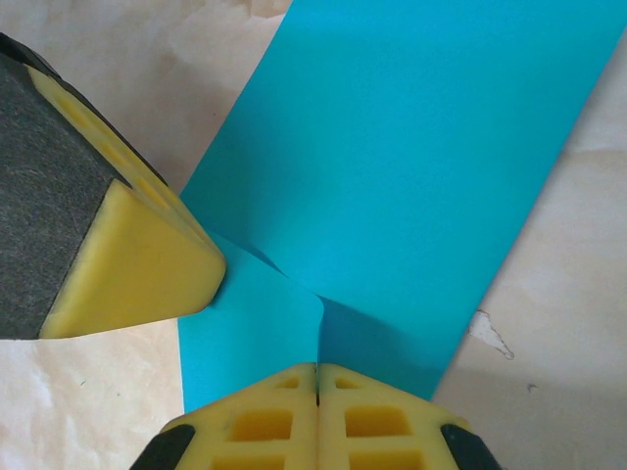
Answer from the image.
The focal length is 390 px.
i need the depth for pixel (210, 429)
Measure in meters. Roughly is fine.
~0.06 m.
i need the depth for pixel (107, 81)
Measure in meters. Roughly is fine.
~0.16 m.
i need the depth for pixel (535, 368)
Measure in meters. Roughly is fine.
~0.08 m.
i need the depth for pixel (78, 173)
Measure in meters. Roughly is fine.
~0.07 m.
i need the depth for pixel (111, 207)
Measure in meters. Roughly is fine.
~0.07 m.
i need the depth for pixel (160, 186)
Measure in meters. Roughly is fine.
~0.11 m.
